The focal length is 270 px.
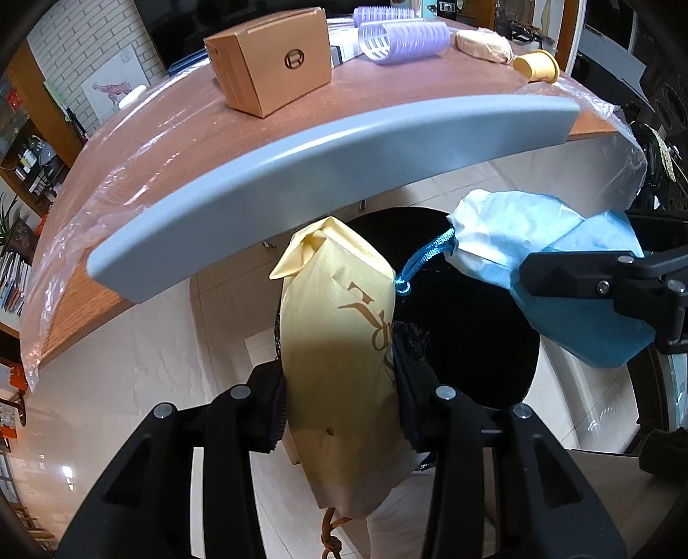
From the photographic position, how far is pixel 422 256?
12.1 cm

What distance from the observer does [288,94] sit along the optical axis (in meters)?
0.126

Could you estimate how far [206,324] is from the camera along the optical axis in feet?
3.109

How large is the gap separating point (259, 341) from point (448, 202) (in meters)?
0.976

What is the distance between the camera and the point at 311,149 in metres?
0.082

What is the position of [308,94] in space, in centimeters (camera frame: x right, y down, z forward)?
(-2.1, -11.7, 13.6)

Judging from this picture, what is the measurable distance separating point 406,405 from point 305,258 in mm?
63

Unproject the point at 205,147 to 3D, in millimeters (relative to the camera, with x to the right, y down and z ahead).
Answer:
(-79, -77, 125)

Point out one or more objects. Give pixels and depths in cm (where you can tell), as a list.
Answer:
- grey guard strip (326,158): 8.6 cm
- yellow paper bag (339,336): 8.0 cm
- round black bin (468,326)
- blue bag (534,228): 9.0 cm
- wooden table (171,128): 14.9 cm
- brown box (270,59): 9.9 cm

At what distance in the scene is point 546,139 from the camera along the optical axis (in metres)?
0.114

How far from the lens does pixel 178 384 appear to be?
80.4 centimetres

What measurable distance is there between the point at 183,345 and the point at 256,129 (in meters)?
0.993

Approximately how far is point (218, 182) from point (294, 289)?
0.046 meters

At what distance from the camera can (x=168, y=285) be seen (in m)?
0.106

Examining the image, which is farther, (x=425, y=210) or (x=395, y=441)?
(x=425, y=210)

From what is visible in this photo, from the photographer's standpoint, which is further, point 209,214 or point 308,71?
point 308,71

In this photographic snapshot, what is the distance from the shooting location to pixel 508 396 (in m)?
0.185

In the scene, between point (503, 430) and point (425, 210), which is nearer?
point (503, 430)
